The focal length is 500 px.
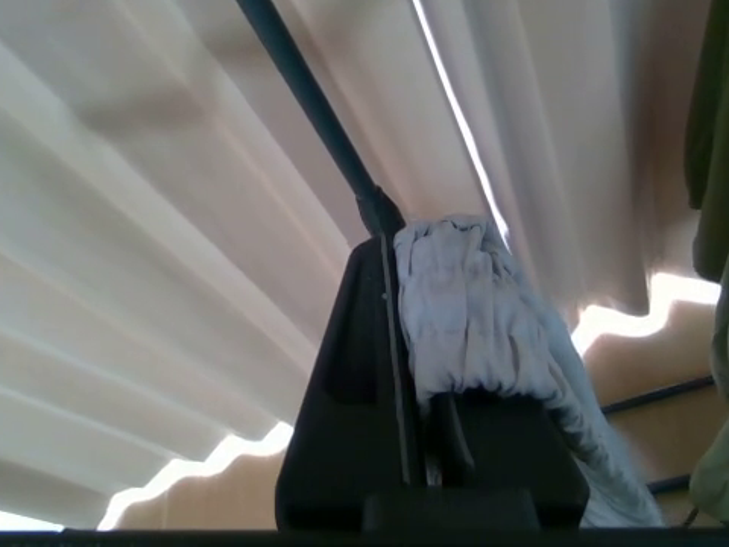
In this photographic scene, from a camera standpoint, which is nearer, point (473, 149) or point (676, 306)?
point (473, 149)

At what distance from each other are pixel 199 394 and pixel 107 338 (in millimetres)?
249

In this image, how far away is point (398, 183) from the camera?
0.715m

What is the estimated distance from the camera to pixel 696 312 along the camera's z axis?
103.0cm

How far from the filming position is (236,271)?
80.4 centimetres

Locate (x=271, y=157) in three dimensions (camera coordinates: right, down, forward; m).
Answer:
(-0.124, -0.154, 0.655)

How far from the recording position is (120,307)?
2.739ft

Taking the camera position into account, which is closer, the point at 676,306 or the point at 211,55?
the point at 211,55

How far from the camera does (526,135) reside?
0.680 metres

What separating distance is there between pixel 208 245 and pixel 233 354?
0.963ft

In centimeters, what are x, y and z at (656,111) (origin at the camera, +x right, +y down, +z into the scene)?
(41.0, -22.8, 69.6)

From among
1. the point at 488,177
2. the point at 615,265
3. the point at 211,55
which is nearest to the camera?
the point at 211,55

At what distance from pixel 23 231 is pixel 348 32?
53.5 centimetres

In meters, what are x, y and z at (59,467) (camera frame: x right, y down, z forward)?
(-0.749, 0.476, 1.206)

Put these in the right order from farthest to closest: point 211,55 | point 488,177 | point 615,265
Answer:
1. point 615,265
2. point 488,177
3. point 211,55

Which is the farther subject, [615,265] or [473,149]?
[615,265]

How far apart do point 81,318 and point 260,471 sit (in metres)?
0.644

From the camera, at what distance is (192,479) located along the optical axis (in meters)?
1.335

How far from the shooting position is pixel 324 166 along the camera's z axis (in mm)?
673

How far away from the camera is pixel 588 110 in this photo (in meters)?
0.668

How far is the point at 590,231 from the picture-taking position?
0.875 m

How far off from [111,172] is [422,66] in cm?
42.1
